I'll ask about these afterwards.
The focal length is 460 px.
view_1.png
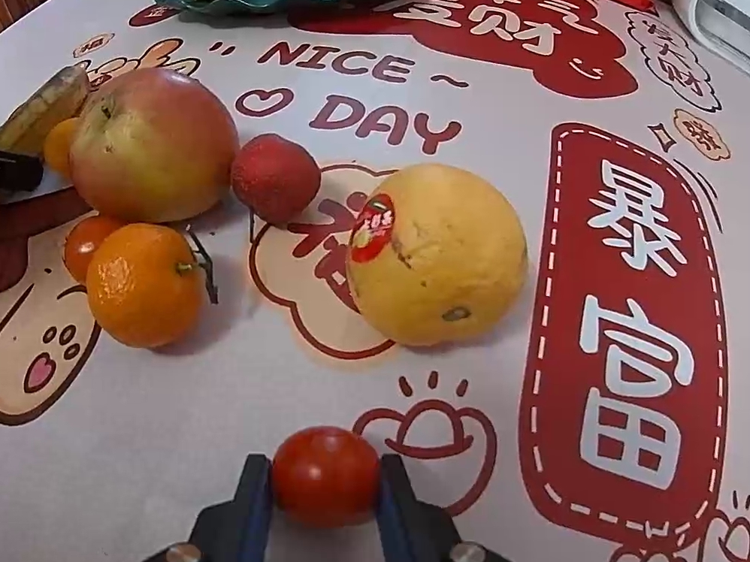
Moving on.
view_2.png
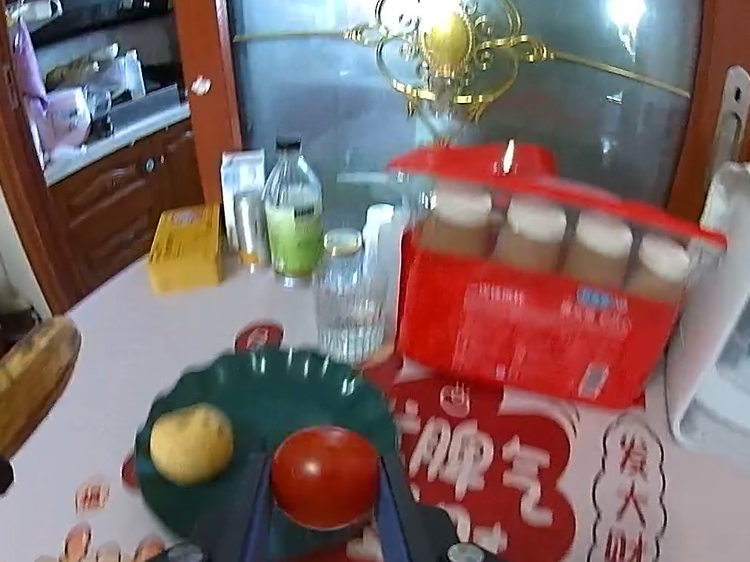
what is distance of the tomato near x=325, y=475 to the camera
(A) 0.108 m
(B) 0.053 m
(A)
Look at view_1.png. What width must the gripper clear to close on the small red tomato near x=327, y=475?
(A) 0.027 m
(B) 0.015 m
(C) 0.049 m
(A)
